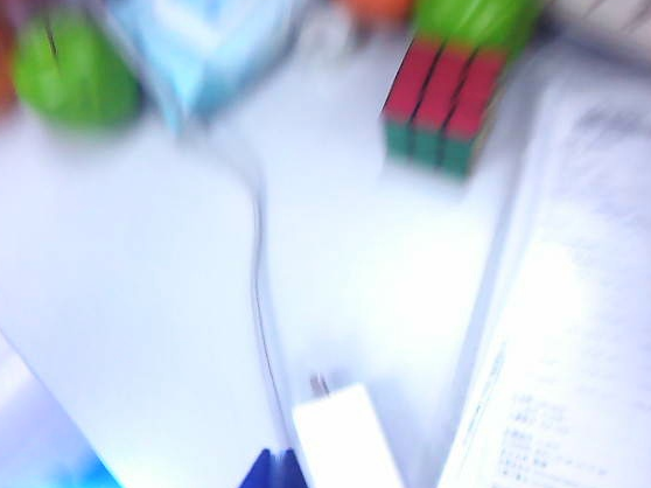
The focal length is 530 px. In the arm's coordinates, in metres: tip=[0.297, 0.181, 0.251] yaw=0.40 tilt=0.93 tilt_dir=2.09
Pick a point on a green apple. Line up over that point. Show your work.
Green apple: at (71, 76)
Where the gripper would land: (375, 456)
Gap right in the image ≈ -0.192 m
Gap up in the image ≈ 0.228 m
Image right, in the arm's axes = (cos(yaw), sin(yaw)) = (cos(0.40), sin(0.40)) = (0.921, 0.389)
Image up, in the arm's axes = (-sin(yaw), cos(yaw)) = (-0.389, 0.921)
Move = gap right * image right + gap up * image up = -0.192 * (0.921, 0.389) + 0.228 * (-0.389, 0.921) = (-0.266, 0.135) m
Goal = tip + move = (0.297, 0.181) + (-0.266, 0.135) = (0.031, 0.316) m
Length of the move = sqrt((-0.266)^2 + 0.135^2) = 0.298 m
Lined up to begin with (within 0.02 m)? 0.298 >= 0.02, so no
